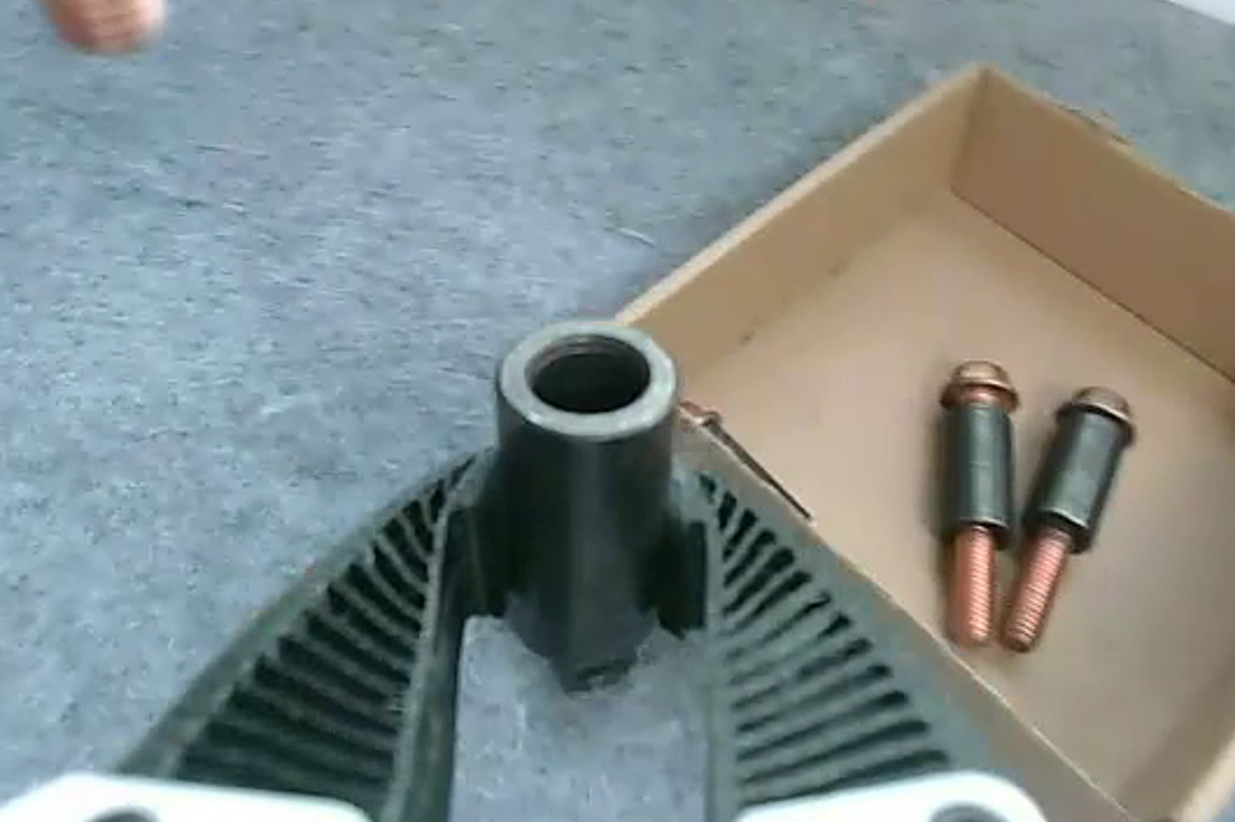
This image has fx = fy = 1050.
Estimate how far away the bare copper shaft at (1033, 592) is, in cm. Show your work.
True size: about 3.2 cm
Opposite edges: (1014, 650), (1056, 529)
Size in pixels = sqrt((1056 - 1014)^2 + (650 - 529)^2) = 128 px
Distance = focal length * true size / size in pixels = 1050 * 3.2 / 128 = 26.2 cm
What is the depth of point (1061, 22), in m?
0.415
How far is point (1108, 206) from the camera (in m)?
0.306
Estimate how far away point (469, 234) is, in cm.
33.2
